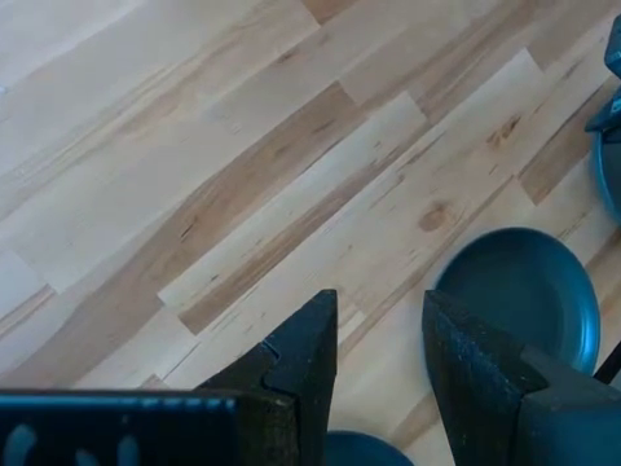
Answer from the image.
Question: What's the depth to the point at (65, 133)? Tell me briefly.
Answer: Estimated at 12.7 inches.

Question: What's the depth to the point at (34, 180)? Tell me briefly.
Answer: Estimated at 12.4 inches.

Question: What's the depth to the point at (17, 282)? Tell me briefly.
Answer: Estimated at 12.2 inches.

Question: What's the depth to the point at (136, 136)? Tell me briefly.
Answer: Estimated at 13.1 inches.

